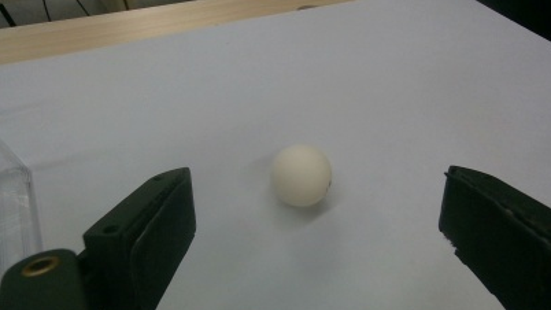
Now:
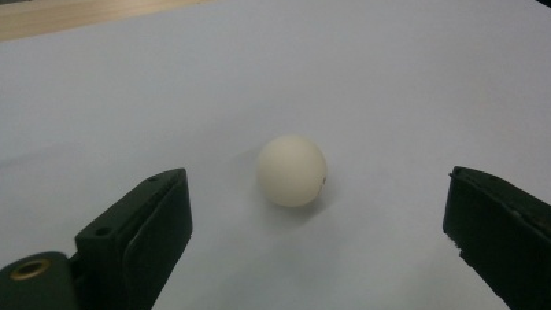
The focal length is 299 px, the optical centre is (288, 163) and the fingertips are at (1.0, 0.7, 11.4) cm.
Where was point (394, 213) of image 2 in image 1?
[392, 215]
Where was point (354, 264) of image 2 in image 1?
[356, 258]
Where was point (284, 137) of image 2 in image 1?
[294, 146]
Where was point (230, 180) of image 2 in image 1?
[243, 183]
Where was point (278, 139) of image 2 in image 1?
[290, 148]
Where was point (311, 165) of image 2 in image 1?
[319, 170]
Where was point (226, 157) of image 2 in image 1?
[239, 163]
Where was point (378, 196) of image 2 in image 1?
[378, 200]
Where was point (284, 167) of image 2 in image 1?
[295, 171]
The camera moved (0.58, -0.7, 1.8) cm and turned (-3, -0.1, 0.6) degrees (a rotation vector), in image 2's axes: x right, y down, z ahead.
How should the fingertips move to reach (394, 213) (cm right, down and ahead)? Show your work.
Match in image 1: (392, 215)
Lens distortion: small
With the camera's turn undone = (392, 215) rotated by (3, 0.1, -0.6) degrees = (392, 198)
Parallax in y = 198 - 213 = -15 px
Pixels from centre = 198 - 163 = 35 px
Depth = (focal length * move down - pixels from centre * move ahead) / parallax = (299 * (-0.7) - 35 * 1.8) / (-15) = (-209.3 - 63) / (-15) = -272.3 / (-15) = 18.2 cm
Right of the camera = (x - centre x) * depth / focal length = (394 - 288) * 18.2 / 299 = 6.5 cm
Down from the camera = (y - centre y) * depth / focal length = (213 - 163) * 18.2 / 299 = 3.0 cm
Offset = (right, down, depth) - fingertips = (6.5, 3.0, 18.2) - (1.0, 0.7, 11.4) = (5.5, 2.3, 6.8) cm
Between the fingers? no
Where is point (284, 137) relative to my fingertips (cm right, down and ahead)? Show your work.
Match in image 1: (294, 146)
Lens distortion: small
With the camera's turn undone = (294, 146) rotated by (3, 0.1, -0.6) degrees = (294, 130)
Parallax in x = 294 - 284 = 10 px
Pixels from centre = 294 - 288 = 6 px
Depth = (focal length * move right - pixels from centre * move ahead) / parallax = (299 * 0.58 - 6 * 1.8) / 10 = (173.42 - 10.8) / 10 = 162.62 / 10 = 16.3 cm
Right of the camera = (x - centre x) * depth / focal length = (284 - 288) * 16.3 / 299 = -0.2 cm
Down from the camera = (y - centre y) * depth / focal length = (137 - 163) * 16.3 / 299 = -1.4 cm
Offset = (right, down, depth) - fingertips = (-0.2, -1.4, 16.3) - (1.0, 0.7, 11.4) = (-1.2, -2.1, 4.9) cm
Between the fingers? no
